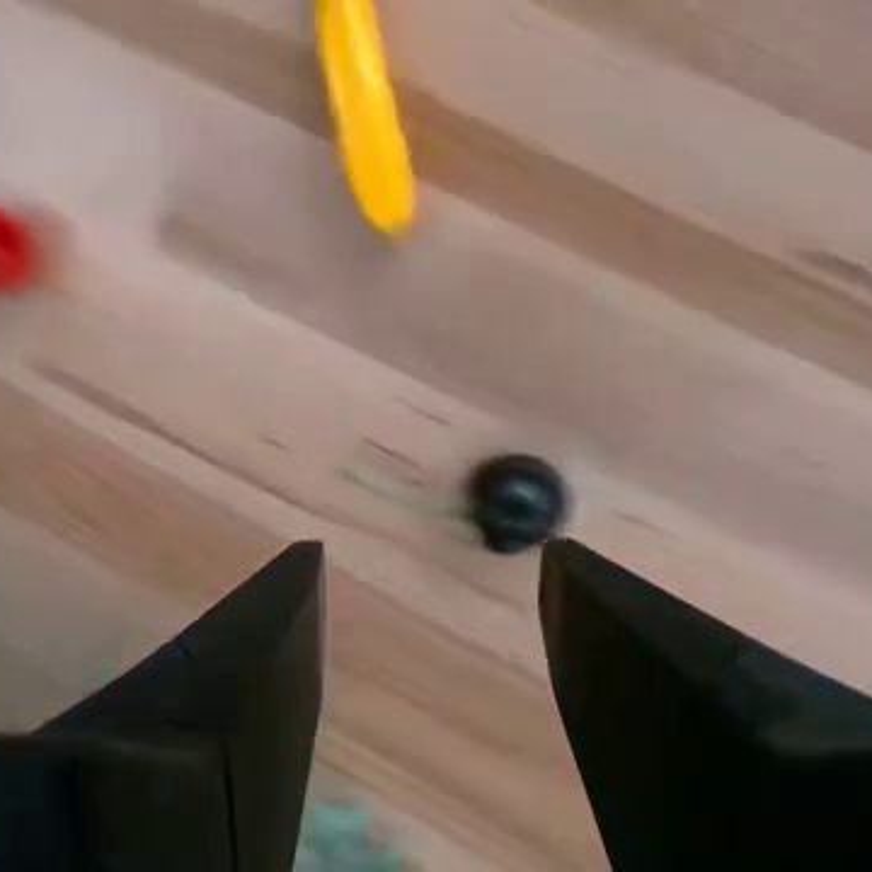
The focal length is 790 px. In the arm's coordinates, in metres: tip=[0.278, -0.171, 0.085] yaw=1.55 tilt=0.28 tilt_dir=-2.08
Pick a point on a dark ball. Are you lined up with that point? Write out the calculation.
Dark ball: at (517, 495)
Going straight down, the gripper lands at: (502, 431)
Offset right in the image: about 0.005 m
Offset up in the image: about -0.011 m
Image right, in the arm's axes = (cos(yaw), sin(yaw)) = (cos(1.55), sin(1.55)) = (0.021, 1.000)
Image up, in the arm's axes = (-sin(yaw), cos(yaw)) = (-1.000, 0.021)
Move = offset right * image right + offset up * image up = 0.005 * (0.021, 1.000) + (-0.011) * (-1.000, 0.021) = (0.011, 0.005) m
Goal = tip + move = (0.278, -0.171) + (0.011, 0.005) = (0.289, -0.166) m
Distance to move = sqrt(0.011^2 + 0.005^2) = 0.012 m
Lined up (within 0.02 m)? 0.012 < 0.02, so yes
